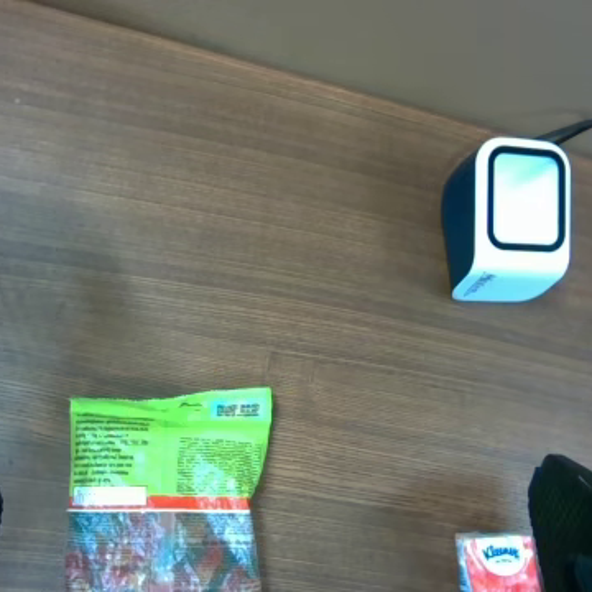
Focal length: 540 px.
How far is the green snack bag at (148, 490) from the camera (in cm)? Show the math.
True size ≈ 12.0 cm
Edge pixels: (71, 490), (254, 490)
Apparent size = 254 - 71 = 183 px
Distance = focal length * true size / apparent size = 540 * 12.0 / 183 = 35.4 cm
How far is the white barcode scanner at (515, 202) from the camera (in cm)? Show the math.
True size ≈ 10.2 cm
Edge pixels: (447, 183), (569, 218)
Apparent size = sqrt((569 - 447)^2 + (218 - 183)^2) = 127 px
Distance = focal length * true size / apparent size = 540 * 10.2 / 127 = 43.4 cm
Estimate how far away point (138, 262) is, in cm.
43.4
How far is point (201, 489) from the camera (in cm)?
35.7
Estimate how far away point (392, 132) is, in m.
0.527
